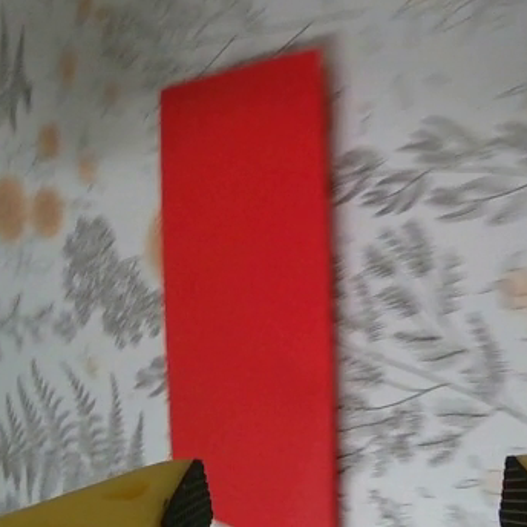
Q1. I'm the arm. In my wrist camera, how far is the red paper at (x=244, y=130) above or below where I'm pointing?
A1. up by 1.4cm

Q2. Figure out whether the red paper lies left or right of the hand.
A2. left

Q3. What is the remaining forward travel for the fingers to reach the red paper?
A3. 18.0cm

